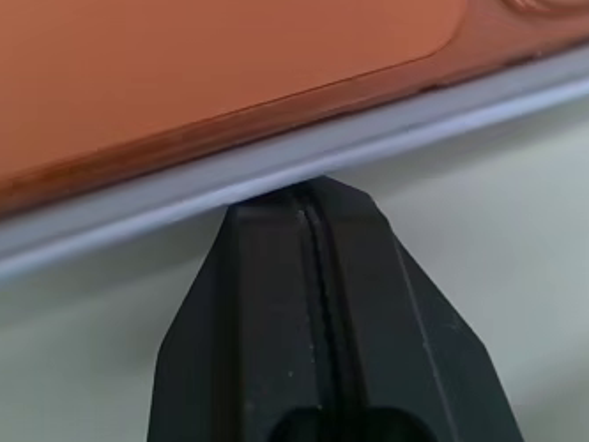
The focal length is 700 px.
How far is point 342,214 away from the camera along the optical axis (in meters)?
0.076

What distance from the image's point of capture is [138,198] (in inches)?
3.09

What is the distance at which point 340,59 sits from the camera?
0.082 m

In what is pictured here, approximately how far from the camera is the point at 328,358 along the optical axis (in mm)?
66

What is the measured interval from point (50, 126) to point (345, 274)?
3.5 cm

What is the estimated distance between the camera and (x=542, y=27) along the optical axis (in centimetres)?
9.3

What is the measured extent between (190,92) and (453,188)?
0.049 metres

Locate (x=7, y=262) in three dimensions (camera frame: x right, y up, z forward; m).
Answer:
(-0.031, -0.005, 0.075)

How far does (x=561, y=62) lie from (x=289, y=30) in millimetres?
41

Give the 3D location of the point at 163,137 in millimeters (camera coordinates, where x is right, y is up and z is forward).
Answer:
(-15, 9, 76)

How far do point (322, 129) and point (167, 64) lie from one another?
0.069 feet

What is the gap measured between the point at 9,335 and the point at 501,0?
0.075 m

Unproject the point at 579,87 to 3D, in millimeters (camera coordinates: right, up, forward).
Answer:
(39, 19, 99)

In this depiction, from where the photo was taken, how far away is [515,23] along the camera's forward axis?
92 millimetres

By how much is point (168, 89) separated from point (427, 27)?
0.033 meters

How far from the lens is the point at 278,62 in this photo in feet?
0.259

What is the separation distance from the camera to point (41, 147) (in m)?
0.072

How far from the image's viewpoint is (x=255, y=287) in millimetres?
69
